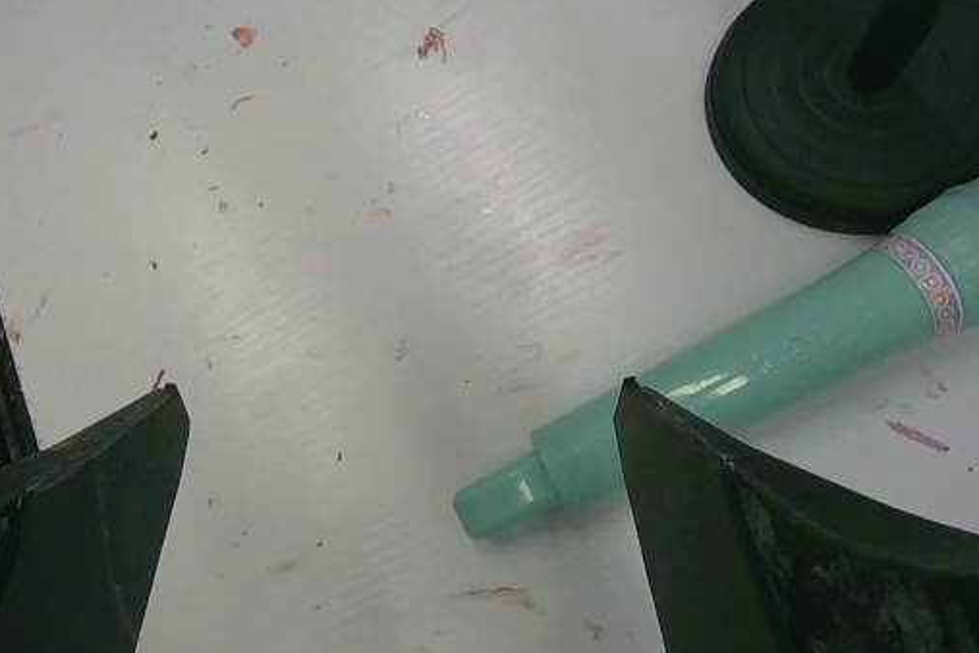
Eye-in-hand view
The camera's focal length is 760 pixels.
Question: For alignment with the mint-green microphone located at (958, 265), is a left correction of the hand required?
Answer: no

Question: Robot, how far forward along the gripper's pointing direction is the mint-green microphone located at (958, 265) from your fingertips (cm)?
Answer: The mint-green microphone located at (958, 265) lies ahead of the gripper tips, along the gripper axis, by 7.7 cm.

